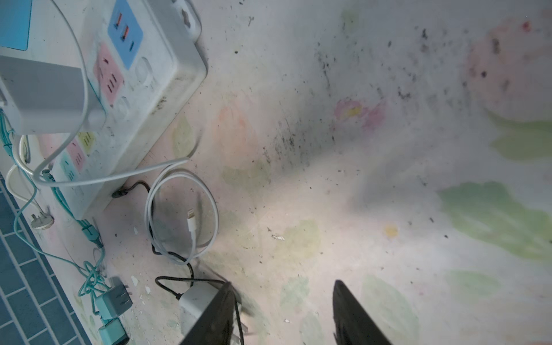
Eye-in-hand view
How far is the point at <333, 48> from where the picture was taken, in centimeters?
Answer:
~11.1 cm
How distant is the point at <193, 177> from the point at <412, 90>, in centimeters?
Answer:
~18.2 cm
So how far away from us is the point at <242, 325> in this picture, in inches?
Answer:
~8.2 in
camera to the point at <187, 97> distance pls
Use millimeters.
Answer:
~163 mm
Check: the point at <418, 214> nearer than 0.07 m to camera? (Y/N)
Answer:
N
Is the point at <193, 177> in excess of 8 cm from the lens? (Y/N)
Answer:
Y
